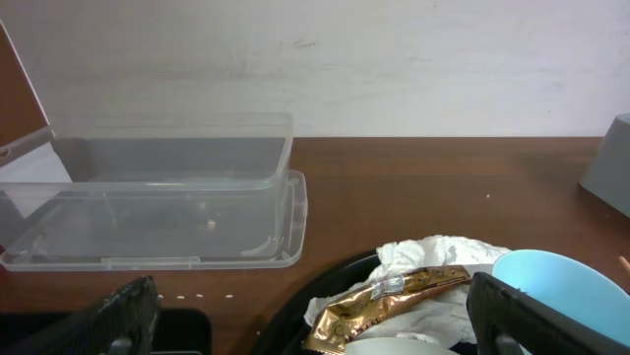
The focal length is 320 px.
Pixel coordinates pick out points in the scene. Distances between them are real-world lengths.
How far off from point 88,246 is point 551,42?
0.73 meters

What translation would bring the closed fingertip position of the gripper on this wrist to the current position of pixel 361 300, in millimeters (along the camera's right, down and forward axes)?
(38, 63, 159)

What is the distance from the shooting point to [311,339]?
233mm

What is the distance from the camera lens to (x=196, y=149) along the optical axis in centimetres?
48.8

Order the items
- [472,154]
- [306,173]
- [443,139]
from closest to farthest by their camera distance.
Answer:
[306,173], [472,154], [443,139]

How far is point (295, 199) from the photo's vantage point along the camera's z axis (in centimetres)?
43.7

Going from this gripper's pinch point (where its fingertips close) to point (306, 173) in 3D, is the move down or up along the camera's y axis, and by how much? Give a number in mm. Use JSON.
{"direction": "up", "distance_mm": 42}

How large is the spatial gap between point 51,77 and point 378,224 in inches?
25.09

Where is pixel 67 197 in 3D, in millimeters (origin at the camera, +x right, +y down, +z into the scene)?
(-225, 18, 287)

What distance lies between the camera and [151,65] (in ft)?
1.85

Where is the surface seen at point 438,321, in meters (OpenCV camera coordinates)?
(0.101, 0.117, 0.260)

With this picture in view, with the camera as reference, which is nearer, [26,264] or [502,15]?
[26,264]

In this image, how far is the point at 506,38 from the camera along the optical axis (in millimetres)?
528

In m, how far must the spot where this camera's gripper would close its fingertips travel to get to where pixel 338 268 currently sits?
0.22

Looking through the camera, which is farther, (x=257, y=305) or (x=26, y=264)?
(x=26, y=264)

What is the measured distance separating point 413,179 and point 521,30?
1.027ft

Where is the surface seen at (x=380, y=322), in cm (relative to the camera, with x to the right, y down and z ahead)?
(5.4, 12.0, 26.4)

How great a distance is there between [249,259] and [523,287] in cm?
24.7

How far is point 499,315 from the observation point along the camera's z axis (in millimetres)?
80

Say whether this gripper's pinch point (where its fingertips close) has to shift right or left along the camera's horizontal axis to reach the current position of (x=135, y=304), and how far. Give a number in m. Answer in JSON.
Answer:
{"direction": "left", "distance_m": 0.046}

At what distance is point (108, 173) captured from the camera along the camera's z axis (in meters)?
0.50

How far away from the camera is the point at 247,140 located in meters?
0.48

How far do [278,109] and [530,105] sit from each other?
466 mm

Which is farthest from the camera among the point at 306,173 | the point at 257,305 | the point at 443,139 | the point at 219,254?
the point at 443,139

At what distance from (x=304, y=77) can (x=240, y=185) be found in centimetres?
35.1

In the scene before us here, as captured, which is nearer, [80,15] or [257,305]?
[257,305]

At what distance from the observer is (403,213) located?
412 millimetres
